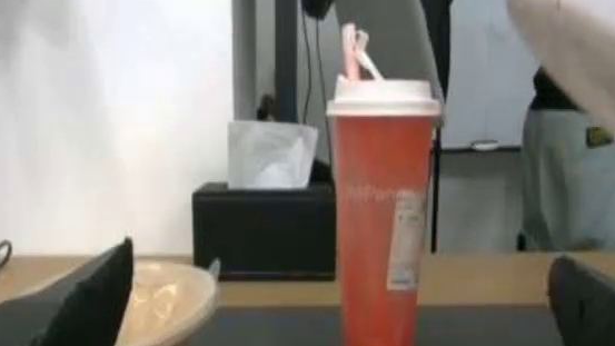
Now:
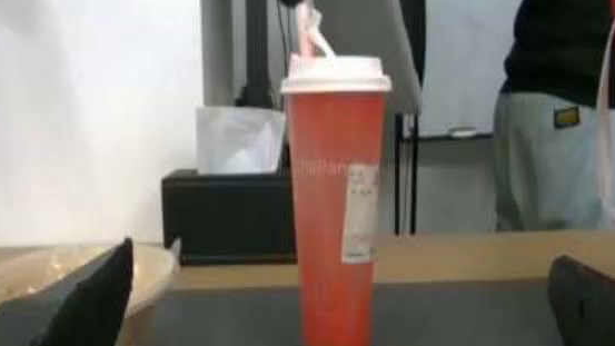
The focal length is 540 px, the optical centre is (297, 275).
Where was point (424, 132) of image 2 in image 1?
[446, 145]
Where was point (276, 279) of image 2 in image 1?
[308, 298]
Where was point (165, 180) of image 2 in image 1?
[196, 194]
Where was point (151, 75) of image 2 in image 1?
[182, 87]
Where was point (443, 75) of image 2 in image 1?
[466, 86]
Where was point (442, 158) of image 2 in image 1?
[464, 171]
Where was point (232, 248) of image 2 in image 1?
[263, 265]
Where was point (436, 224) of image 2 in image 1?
[459, 238]
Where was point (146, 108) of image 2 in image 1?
[176, 120]
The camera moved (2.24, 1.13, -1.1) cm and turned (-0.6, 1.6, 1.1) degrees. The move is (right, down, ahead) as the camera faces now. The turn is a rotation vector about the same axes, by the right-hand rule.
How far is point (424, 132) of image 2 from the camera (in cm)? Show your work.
In image 1: (446, 145)
Lens distortion: small, but non-square pixels can throw off triangulation
Depth by eye ≈ 282.8 cm
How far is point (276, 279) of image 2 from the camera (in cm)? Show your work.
In image 1: (308, 298)
Lens distortion: small
Without the rotation = (308, 298) rotated by (0.6, -1.6, -1.1) degrees = (293, 292)
Disparity in x = 293 − 276 = 17 px
Pixels from centre = 293 − 297 = -4 px
Depth = (focal length × move right − pixels from centre × move ahead) / disparity = (540 × 2.24 − (-4) × (-1.1)) / 17 = (1209.6 − 4.4) / 17 = 1205.2 / 17 = 70.9 cm
